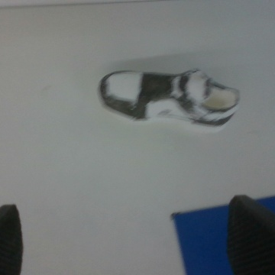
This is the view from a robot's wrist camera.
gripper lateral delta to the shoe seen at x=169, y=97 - 0.057 metres to the right
